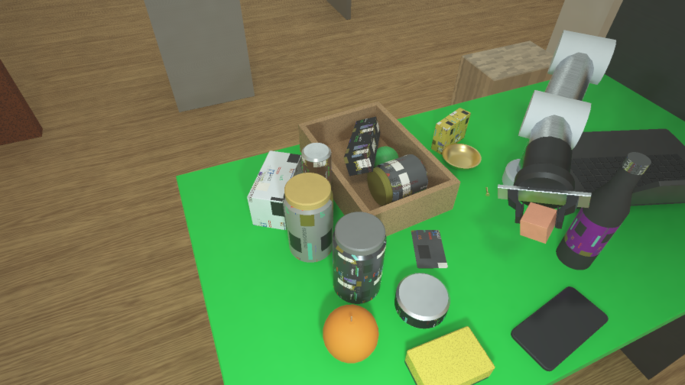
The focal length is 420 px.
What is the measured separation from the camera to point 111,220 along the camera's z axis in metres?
1.82

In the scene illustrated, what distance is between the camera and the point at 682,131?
102.8 cm

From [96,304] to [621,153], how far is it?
1.71 metres

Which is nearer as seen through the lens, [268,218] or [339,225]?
[339,225]

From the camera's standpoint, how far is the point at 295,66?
2781 mm

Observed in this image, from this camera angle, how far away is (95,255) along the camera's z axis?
1.69 meters

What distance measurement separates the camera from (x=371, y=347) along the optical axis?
583 mm

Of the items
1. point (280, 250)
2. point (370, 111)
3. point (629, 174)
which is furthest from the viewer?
point (370, 111)

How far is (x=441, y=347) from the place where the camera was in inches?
23.50

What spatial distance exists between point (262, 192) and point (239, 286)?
169mm

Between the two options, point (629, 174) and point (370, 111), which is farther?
point (370, 111)

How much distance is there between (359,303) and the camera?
2.224ft

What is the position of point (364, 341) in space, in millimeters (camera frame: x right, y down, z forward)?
(30, 203, 575)

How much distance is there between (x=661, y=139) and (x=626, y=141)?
0.289 feet

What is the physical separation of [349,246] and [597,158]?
67.1 centimetres

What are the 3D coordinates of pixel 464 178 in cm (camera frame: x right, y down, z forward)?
(26.1, -3.0, 89.9)

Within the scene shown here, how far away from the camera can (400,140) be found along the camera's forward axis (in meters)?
0.91

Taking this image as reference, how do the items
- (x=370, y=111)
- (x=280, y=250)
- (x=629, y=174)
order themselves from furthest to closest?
(x=370, y=111) → (x=280, y=250) → (x=629, y=174)

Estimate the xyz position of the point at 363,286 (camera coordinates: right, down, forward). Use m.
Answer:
(0.032, 0.143, 0.642)

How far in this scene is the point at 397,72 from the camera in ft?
8.99

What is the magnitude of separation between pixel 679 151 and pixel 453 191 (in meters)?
0.58

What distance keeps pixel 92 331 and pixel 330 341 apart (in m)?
1.26
